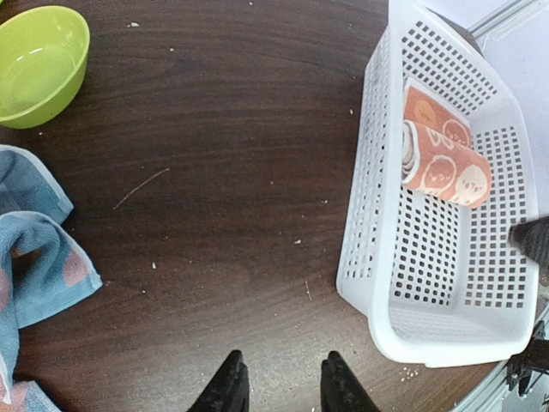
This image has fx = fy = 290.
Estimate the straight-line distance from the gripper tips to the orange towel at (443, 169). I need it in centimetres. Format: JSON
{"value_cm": 27.0}

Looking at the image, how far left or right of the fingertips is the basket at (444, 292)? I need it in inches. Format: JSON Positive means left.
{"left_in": -7.7}

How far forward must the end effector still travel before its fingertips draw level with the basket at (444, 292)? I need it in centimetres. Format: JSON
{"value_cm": 17.7}

